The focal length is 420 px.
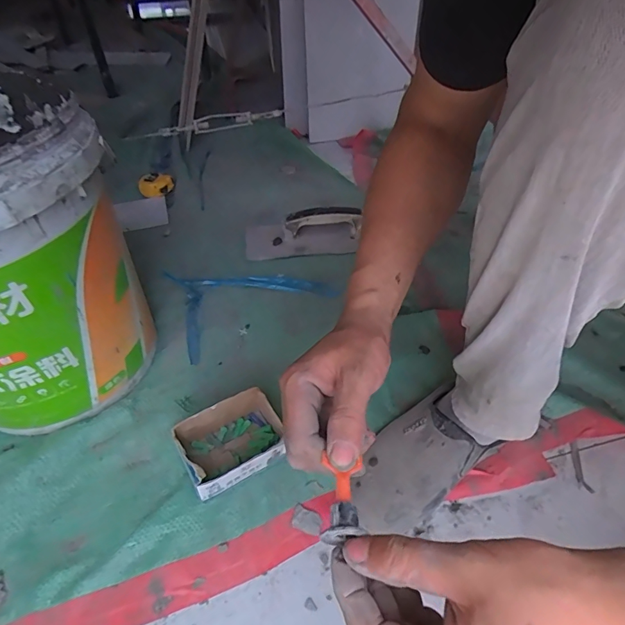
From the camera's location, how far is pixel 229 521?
487mm

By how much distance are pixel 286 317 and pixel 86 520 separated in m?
0.39

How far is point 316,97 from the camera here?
47.26 inches

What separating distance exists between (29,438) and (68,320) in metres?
0.20

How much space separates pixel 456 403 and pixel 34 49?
99.63 inches

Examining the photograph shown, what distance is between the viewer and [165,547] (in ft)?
1.53

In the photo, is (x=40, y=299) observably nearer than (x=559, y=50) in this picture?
No

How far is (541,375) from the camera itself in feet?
1.19

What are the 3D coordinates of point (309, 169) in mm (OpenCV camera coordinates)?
(-8, -382, 1122)

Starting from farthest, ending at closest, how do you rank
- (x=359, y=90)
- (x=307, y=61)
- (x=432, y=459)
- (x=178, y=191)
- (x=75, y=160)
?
(x=359, y=90) → (x=307, y=61) → (x=178, y=191) → (x=432, y=459) → (x=75, y=160)

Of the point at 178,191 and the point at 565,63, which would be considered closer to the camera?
the point at 565,63

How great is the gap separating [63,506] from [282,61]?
1184 mm

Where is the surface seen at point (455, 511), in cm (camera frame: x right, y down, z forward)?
(16.9, 23.5, 49.6)

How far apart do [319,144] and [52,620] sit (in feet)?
3.90

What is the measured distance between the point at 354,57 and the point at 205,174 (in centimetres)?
58.4

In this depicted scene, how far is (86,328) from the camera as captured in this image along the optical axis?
50.0 cm

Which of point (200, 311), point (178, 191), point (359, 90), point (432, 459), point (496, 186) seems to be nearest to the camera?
point (496, 186)

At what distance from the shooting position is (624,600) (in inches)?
7.89

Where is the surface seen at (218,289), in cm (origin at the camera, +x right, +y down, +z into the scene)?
(-16.9, -4.1, 75.4)

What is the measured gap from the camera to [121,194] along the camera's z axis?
94.5 cm

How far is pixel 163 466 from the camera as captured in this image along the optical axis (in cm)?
52.9

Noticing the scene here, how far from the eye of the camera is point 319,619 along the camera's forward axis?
42.4 centimetres

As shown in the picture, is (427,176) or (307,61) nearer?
(427,176)
